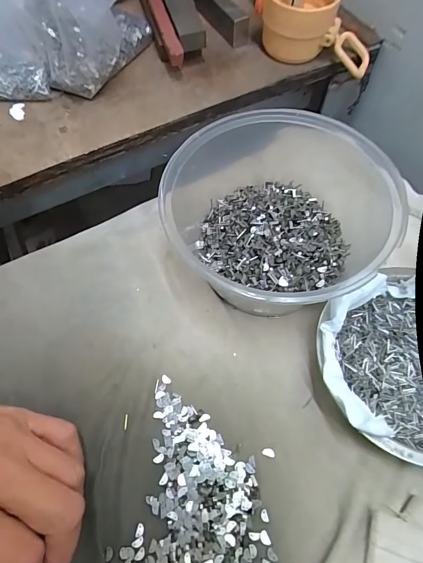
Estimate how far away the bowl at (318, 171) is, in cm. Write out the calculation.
Edge pixels: (158, 212), (408, 212)
Actual span ≈ 17.0 cm
Span in pixels = 408 - 158 = 250 px
Focal length ≈ 360 px
Depth = focal length × actual span / span in pixels = 360 × 17.0 / 250 = 24.5 cm
